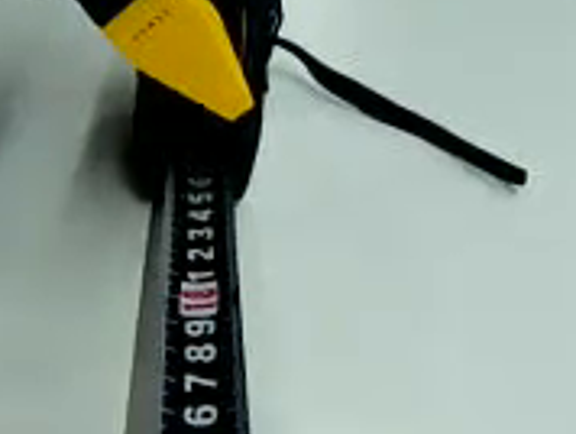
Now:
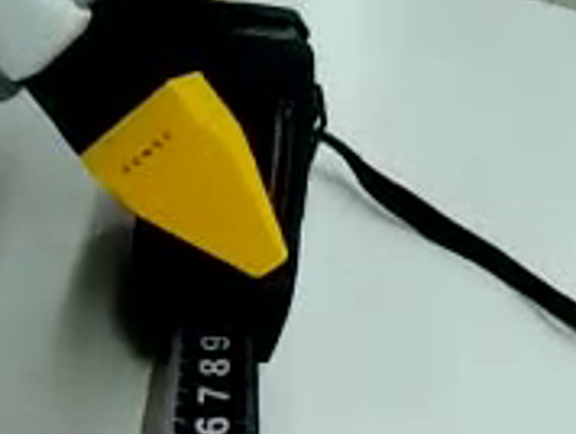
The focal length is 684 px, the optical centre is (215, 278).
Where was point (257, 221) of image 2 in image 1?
[230, 76]
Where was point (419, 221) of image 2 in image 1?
[364, 105]
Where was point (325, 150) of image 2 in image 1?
[282, 52]
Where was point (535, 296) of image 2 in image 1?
[473, 161]
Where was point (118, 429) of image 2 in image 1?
[127, 248]
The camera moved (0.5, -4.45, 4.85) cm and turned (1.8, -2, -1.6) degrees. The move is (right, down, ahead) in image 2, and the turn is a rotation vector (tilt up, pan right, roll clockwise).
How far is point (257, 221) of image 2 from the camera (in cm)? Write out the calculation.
In image 1: (230, 76)
Lens distortion: too large to triangulate
Depth by eye ~ 15.6 cm
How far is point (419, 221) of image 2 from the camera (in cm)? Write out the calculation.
In image 1: (364, 105)
Lens distortion: too large to triangulate
Depth by eye ~ 25.4 cm
